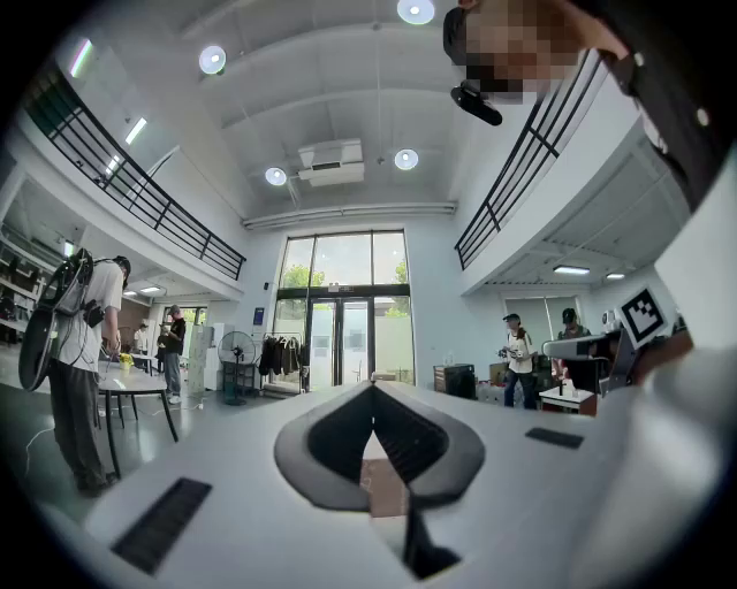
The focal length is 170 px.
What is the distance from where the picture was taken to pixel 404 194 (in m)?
4.681

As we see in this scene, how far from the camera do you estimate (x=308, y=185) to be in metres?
4.618

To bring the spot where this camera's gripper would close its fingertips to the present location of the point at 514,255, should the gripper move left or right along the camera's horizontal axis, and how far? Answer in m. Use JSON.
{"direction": "right", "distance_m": 2.214}

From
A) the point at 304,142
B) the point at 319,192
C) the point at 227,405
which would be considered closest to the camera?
the point at 227,405

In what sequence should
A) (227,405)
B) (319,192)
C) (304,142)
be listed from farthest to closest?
(319,192) → (304,142) → (227,405)

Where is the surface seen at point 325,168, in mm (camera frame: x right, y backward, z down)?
(-924, -3116, -2672)

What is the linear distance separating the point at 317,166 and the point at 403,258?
3.048m

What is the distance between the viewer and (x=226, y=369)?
10.717 ft

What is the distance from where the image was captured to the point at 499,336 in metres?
3.514

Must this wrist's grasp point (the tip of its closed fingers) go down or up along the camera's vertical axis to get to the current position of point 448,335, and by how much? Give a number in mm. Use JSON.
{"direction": "down", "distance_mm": 846}

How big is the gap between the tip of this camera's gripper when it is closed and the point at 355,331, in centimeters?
407.3

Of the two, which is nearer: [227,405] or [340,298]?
[227,405]

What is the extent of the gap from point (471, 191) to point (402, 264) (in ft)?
8.110

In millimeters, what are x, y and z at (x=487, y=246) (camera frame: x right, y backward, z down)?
(2154, -2749, -888)

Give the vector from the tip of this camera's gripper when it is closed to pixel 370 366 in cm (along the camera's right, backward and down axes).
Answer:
(1.2, -369.1, 157.8)

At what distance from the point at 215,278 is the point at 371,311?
12.686 feet

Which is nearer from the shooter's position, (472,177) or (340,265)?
(472,177)

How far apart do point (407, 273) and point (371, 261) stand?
100.1 centimetres

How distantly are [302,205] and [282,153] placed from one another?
1.629 metres

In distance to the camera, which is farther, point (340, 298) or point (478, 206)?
point (340, 298)

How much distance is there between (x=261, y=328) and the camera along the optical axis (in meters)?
3.938

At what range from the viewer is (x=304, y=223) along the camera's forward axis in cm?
483.6

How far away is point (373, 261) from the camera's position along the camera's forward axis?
4616 mm

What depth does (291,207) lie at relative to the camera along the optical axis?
15.971ft

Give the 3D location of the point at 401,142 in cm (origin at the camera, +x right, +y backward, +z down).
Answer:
(81.2, -353.0, -391.0)

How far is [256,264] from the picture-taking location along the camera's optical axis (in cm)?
455.8

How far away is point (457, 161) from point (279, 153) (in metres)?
4.623
